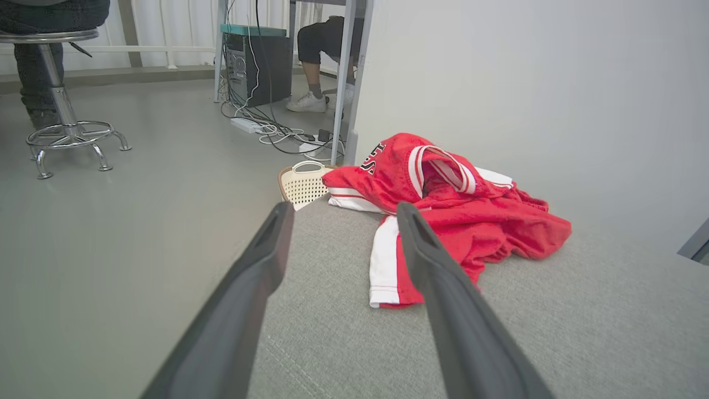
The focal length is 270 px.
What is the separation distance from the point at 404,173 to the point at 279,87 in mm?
2036

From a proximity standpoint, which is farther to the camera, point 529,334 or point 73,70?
point 73,70

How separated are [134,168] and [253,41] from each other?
1.098m

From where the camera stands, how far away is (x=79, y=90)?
2.209m

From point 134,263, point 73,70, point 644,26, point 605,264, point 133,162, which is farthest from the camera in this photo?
point 73,70

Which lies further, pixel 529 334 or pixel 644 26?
pixel 644 26

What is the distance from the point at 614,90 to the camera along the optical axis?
581 mm

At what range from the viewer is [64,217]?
0.936 metres

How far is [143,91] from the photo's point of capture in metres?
2.321

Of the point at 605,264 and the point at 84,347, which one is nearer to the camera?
the point at 605,264

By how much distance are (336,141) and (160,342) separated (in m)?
0.977

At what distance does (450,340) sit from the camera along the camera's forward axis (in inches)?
2.40

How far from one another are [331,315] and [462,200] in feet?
0.725

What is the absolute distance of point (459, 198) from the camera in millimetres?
360

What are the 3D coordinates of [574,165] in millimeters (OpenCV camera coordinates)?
(565, -68, 674)

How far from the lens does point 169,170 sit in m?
1.256

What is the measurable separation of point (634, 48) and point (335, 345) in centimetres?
81.2

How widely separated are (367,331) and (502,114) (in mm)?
724

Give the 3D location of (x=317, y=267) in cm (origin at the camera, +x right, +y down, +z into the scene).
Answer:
(-3.8, 8.1, 29.1)

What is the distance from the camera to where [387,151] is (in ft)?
1.261

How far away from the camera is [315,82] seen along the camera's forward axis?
83.71 inches

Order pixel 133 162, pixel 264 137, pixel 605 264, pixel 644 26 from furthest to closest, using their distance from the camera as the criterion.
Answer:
pixel 264 137, pixel 133 162, pixel 644 26, pixel 605 264

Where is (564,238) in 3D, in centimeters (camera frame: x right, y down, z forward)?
(25.4, 5.6, 31.9)
